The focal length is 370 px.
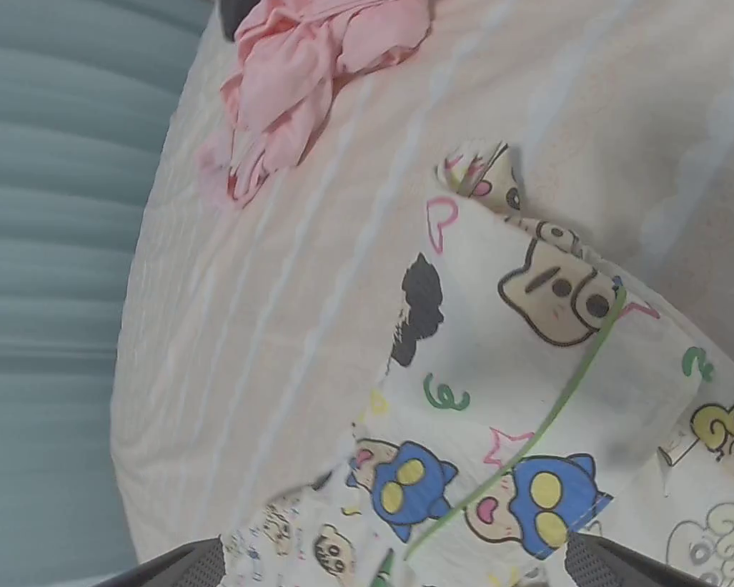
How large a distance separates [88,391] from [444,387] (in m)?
1.62

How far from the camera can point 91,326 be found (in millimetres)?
1200

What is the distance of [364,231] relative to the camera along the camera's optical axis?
0.25 meters

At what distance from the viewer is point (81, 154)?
995 millimetres

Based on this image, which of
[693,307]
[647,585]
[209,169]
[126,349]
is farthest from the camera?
[126,349]

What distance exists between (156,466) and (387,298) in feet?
2.21

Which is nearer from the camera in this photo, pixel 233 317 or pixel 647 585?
pixel 647 585

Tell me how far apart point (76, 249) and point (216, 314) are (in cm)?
105.5

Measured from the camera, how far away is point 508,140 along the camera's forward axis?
180mm

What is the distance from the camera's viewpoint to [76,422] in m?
1.25

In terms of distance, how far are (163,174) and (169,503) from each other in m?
0.72

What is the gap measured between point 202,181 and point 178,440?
393 mm

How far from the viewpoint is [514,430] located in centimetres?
12.9

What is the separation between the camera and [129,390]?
0.90m

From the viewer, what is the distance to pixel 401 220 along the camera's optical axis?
0.747 feet

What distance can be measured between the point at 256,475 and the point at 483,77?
369 millimetres

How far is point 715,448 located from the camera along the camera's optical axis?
93 millimetres

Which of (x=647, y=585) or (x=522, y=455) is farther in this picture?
(x=522, y=455)

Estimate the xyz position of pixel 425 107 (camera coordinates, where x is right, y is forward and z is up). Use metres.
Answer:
(0.036, 0.225, 0.118)

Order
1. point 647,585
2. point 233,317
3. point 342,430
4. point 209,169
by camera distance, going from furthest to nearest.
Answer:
point 209,169 → point 233,317 → point 342,430 → point 647,585

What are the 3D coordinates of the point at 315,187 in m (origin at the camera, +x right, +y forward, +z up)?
(-0.043, 0.306, 0.088)

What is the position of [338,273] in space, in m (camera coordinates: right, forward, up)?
(-0.020, 0.267, 0.014)

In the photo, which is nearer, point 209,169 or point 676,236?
point 676,236
